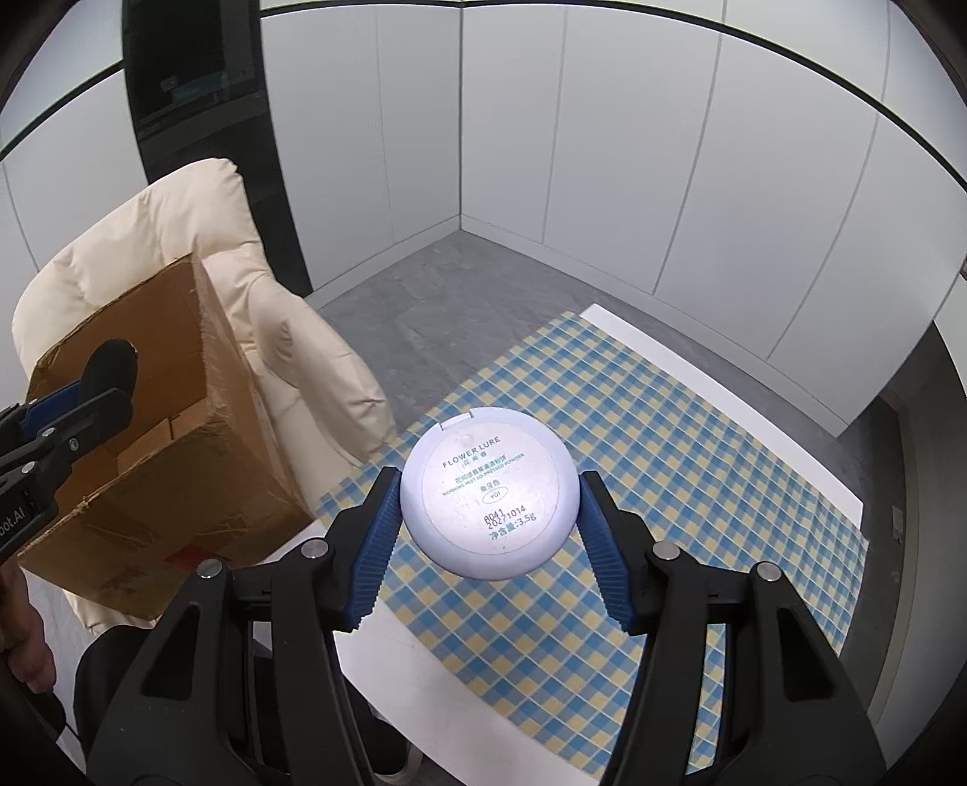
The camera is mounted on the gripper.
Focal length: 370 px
Any idea how wide the round white powder compact is in cm? Answer in JSON.
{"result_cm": 5.4}
